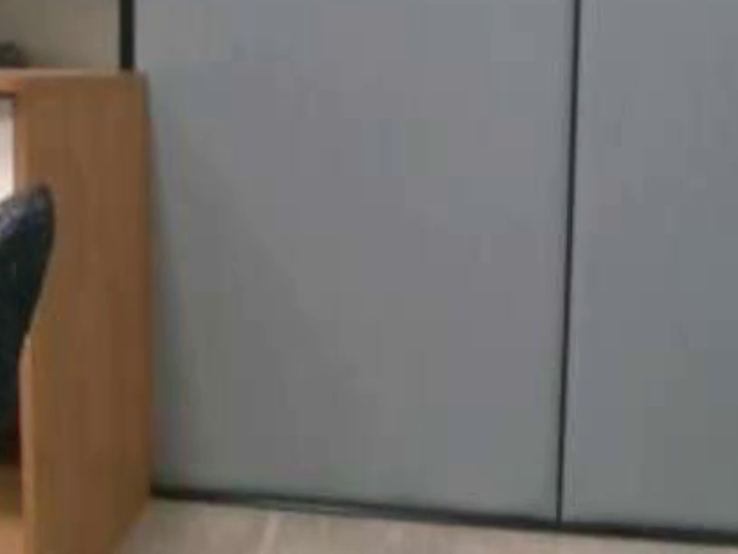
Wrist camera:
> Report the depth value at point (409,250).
Point (409,250) sits about 109.8 cm away.
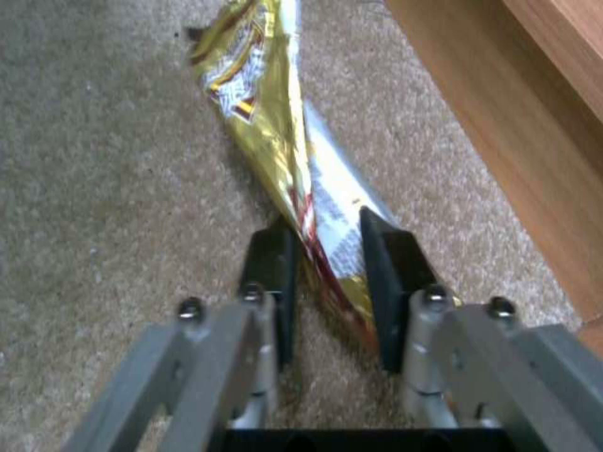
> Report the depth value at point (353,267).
Point (353,267) sits about 12.0 cm away.
